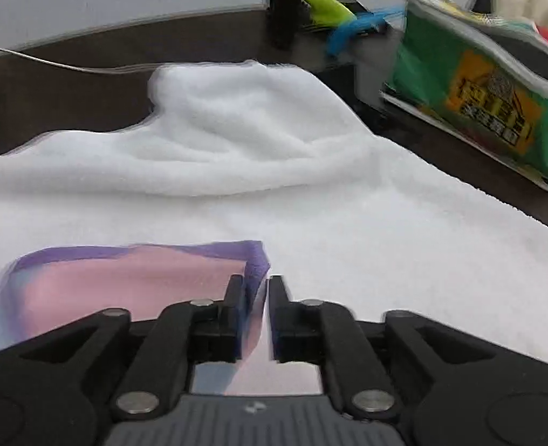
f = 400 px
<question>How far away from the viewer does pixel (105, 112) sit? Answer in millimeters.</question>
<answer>387 millimeters</answer>
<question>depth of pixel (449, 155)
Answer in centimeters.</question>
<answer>42.1 centimeters</answer>
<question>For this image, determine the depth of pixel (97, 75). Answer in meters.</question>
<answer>0.447 meters</answer>
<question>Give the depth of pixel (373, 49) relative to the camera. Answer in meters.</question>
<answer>0.632 meters</answer>
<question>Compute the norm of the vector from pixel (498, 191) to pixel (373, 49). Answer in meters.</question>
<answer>0.368 meters</answer>
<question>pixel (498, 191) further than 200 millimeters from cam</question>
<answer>Yes</answer>
